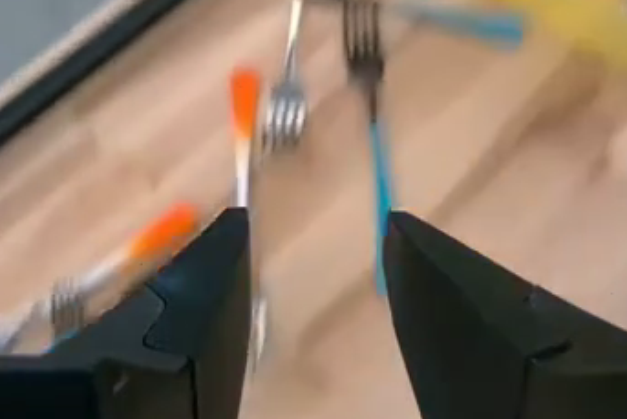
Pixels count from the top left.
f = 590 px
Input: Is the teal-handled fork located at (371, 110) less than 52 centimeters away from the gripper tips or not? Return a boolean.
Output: true
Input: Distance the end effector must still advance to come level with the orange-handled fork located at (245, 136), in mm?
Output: 279 millimeters
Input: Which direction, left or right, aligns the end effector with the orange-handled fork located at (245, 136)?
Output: left
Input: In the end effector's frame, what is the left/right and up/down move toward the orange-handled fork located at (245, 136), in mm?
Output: left by 24 millimeters / down by 84 millimeters
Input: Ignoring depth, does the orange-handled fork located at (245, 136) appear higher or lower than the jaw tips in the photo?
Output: higher
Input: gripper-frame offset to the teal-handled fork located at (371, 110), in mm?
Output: right by 60 millimeters / down by 66 millimeters / forward by 279 millimeters
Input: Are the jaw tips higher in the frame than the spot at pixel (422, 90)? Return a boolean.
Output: false
